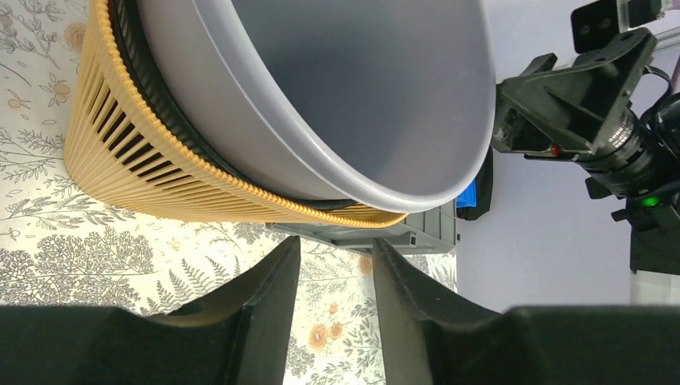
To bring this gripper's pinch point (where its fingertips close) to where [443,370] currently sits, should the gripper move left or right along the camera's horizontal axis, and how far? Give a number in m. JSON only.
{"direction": "right", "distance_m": 0.019}

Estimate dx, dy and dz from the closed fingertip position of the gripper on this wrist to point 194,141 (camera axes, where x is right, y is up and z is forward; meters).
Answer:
(-0.064, 0.043, 0.005)

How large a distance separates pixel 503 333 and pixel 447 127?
9.12 inches

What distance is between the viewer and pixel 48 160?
346mm

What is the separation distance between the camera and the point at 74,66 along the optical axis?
37.1 cm

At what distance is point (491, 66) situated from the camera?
0.250m

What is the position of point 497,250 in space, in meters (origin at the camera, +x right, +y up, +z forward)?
(0.423, -0.148, 0.932)

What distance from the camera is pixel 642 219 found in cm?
31.8

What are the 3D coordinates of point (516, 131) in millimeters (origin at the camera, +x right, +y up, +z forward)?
(158, 59, 309)

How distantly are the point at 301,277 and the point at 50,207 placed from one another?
0.335 metres

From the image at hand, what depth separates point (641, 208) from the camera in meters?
0.318

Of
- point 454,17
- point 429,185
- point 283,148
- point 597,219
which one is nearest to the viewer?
point 283,148

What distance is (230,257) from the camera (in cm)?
47.5

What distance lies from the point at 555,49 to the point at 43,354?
997 millimetres

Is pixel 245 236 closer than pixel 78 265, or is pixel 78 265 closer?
pixel 78 265

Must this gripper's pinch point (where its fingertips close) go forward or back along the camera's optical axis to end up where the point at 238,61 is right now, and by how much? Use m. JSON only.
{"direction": "back", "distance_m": 0.039}

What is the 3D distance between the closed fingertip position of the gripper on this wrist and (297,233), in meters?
0.412

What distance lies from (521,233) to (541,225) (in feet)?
0.169

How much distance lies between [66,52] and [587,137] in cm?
50.6

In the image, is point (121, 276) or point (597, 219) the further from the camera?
point (597, 219)

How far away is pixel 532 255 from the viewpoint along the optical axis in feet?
2.863

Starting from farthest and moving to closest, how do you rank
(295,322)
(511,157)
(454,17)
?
(511,157)
(295,322)
(454,17)

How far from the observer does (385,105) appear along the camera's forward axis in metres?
0.284

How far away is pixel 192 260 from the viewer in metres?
0.437

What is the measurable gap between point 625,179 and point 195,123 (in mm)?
366

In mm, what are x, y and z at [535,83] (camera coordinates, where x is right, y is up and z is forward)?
(142, 82, 251)

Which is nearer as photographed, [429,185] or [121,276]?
[429,185]
